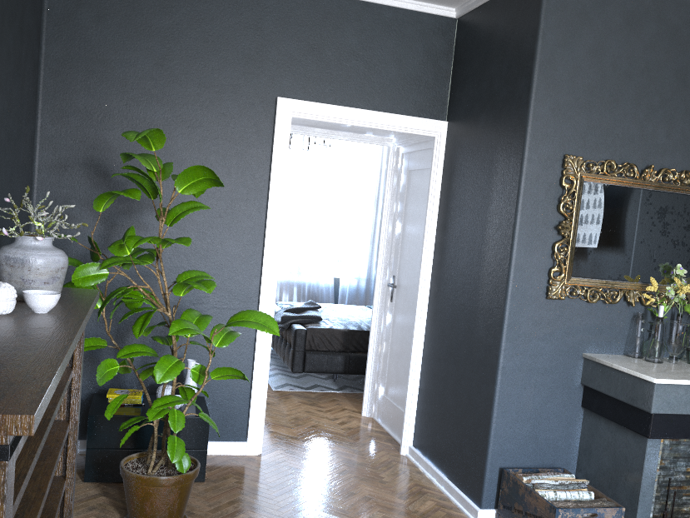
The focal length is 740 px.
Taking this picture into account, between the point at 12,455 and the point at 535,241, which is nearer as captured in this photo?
the point at 12,455

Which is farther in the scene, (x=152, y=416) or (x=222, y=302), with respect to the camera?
(x=222, y=302)

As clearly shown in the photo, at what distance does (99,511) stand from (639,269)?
10.3 ft

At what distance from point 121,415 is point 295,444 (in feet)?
4.61

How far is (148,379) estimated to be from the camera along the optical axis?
4571mm

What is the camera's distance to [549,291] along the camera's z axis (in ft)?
12.9

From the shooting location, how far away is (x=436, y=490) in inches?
174

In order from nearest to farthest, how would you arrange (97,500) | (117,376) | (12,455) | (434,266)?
(12,455) → (97,500) → (117,376) → (434,266)

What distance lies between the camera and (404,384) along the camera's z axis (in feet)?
17.5

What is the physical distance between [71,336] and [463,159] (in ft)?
9.97

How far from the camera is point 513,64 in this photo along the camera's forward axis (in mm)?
4066

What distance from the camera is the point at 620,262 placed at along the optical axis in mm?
4033

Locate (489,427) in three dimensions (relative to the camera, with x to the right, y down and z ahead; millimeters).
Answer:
(785, 914, 3949)

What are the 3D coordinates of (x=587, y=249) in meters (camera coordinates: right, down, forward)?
(1.31, -0.05, 3.97)

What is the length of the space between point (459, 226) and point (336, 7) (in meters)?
1.58

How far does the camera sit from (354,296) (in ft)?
31.6

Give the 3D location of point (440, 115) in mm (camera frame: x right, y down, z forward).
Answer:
(635, -949, 4924)

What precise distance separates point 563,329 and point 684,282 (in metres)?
0.75

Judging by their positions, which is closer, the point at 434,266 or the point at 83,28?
the point at 83,28

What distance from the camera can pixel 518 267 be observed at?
3900 mm

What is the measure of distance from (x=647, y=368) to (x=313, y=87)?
8.46 ft

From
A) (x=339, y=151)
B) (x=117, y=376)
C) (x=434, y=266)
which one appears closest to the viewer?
(x=117, y=376)

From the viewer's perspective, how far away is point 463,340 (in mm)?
4374
